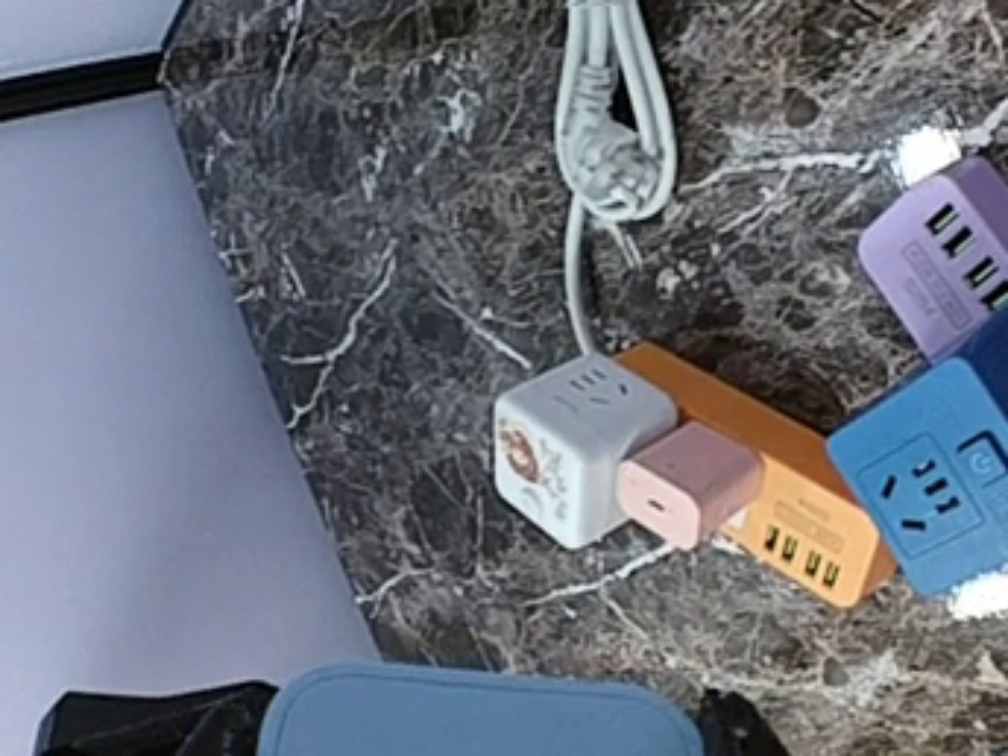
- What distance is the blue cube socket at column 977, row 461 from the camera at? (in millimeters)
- about 242 mm
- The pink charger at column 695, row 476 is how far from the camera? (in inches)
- about 14.7 in
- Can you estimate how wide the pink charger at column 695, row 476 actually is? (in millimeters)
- about 48 mm
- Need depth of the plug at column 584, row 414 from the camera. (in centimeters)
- about 40.1 cm
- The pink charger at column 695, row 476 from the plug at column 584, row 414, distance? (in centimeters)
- about 5.3 cm
